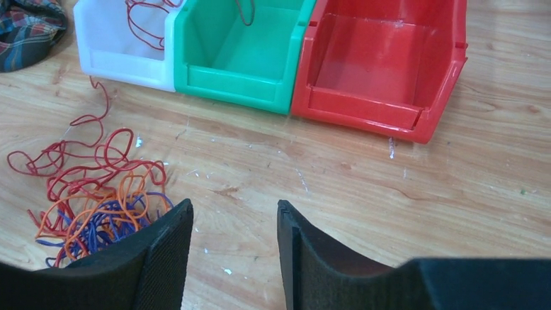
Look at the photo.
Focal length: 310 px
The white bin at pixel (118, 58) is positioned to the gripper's left.
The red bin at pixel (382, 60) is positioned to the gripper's right.
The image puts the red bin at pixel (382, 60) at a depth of 32.7 cm.
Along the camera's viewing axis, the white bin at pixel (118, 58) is 32.2 cm out.
